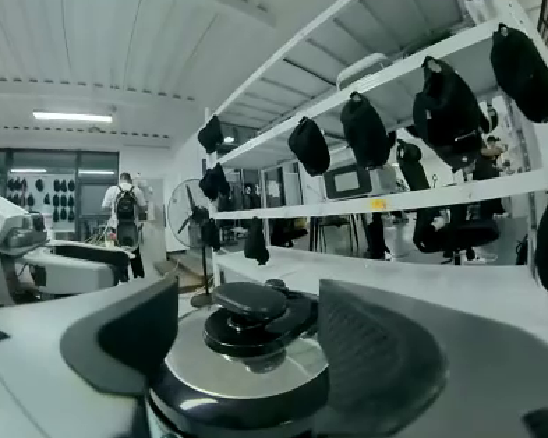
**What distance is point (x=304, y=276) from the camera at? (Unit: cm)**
117.2cm

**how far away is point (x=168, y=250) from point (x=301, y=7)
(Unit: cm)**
457.3cm

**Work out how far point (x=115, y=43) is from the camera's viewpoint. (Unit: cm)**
135.7cm

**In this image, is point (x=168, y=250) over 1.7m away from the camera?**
yes

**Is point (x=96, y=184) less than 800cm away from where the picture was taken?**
yes

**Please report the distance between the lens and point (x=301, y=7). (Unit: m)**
1.327m

